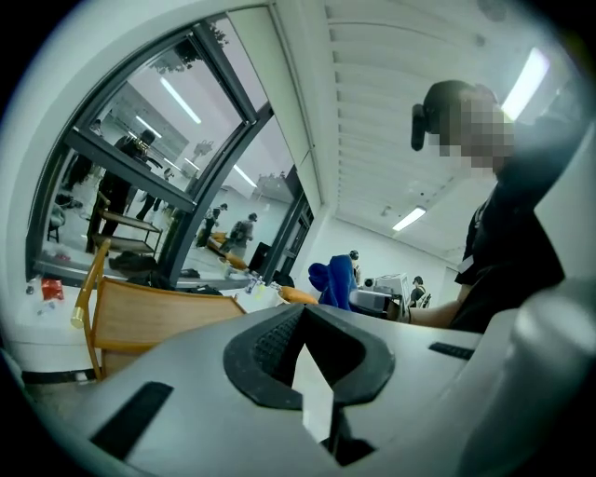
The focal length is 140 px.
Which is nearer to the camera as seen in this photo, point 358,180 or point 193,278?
point 193,278

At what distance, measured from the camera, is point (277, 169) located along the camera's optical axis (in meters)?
1.726

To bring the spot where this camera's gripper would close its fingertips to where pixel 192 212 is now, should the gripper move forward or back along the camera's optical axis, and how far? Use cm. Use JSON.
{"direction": "forward", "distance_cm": 70.6}

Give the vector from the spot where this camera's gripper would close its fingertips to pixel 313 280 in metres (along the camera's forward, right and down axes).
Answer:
(0.100, 0.010, 0.015)

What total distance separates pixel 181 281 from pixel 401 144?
291.4 centimetres

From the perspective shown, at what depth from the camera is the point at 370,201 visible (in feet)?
9.745

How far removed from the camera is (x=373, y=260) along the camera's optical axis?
365.9cm

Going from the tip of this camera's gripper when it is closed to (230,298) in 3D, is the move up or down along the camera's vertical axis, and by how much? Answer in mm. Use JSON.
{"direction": "down", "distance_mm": 311}

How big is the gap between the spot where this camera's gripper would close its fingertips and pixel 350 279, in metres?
0.098

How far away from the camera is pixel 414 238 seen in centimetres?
331.7

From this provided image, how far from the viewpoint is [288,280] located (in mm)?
2664

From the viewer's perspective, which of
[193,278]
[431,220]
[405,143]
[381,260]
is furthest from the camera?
[381,260]

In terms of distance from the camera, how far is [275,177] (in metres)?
1.782

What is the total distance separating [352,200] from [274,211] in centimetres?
204.0

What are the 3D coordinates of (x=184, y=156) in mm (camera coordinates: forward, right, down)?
(664, -733, -502)

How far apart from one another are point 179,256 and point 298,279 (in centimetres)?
270.6

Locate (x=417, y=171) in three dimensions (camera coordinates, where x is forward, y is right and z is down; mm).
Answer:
(1689, 1782, -997)

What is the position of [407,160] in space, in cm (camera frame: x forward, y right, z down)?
(162.8, 154.9, -111.4)

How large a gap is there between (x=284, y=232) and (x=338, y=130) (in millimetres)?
1854

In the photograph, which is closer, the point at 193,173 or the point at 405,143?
the point at 193,173

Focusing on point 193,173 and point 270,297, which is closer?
point 193,173

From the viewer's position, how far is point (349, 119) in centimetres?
150.9

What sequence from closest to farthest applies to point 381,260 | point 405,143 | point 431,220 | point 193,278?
point 193,278 → point 405,143 → point 431,220 → point 381,260

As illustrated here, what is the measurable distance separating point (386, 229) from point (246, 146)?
3955 millimetres

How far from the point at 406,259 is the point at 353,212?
2107 millimetres

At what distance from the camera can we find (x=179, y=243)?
30.70 inches

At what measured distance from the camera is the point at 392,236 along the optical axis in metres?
3.706
